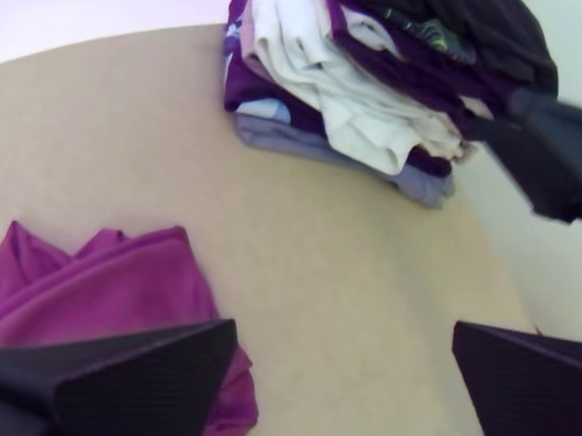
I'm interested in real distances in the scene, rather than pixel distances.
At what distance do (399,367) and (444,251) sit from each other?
0.186m

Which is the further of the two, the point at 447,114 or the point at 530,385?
the point at 447,114

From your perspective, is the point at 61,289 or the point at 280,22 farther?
the point at 280,22

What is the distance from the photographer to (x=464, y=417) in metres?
0.380

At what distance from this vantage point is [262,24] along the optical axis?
1.018ft

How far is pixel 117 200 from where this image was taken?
0.273m

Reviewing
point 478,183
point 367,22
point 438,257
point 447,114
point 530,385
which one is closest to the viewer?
point 530,385

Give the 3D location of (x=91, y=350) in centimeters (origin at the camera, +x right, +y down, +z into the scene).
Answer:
(-3.8, 2.4, 6.2)

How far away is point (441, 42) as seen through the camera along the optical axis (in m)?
0.272

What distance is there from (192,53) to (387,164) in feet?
0.802

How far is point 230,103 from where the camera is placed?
343mm

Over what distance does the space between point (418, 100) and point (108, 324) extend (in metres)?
0.333

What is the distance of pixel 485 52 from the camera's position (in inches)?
11.52

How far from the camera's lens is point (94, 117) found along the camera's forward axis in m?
0.285

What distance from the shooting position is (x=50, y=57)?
276 mm

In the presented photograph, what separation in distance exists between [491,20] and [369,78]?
0.133m

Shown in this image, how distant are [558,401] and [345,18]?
29.5cm

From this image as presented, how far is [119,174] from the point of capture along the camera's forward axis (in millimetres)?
281

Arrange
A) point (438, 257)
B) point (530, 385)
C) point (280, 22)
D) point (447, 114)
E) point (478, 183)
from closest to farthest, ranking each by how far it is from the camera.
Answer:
point (530, 385) < point (280, 22) < point (447, 114) < point (438, 257) < point (478, 183)

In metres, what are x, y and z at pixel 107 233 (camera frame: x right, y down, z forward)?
(-0.128, 0.009, 0.244)

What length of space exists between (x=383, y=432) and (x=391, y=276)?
0.166m

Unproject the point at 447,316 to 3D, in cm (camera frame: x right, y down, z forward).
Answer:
(18.9, 12.1, 42.9)

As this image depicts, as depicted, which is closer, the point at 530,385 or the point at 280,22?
the point at 530,385
